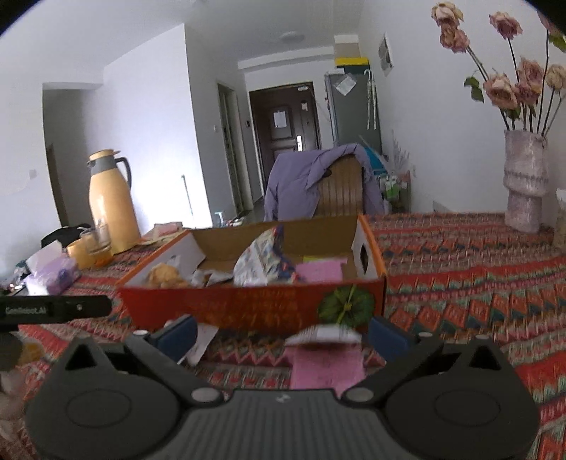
At what distance from the camera does point <167, 209> appear?
about 2.8 m

Which is farther away in this picture, point <493, 266> or point <180, 125>?
point <180, 125>

Find the depth of point <109, 126>.
about 2.5 m

So how far is point <326, 336> from point <180, 125>?
about 2.9 m

In this picture, how far from the camera is point <269, 116>?
about 4.3 m

From where this photo was taken, how far away is point <126, 124>?
about 2.5 m

Tell me how far into the scene point <326, 336> sits, measured from the camera.
about 0.2 m

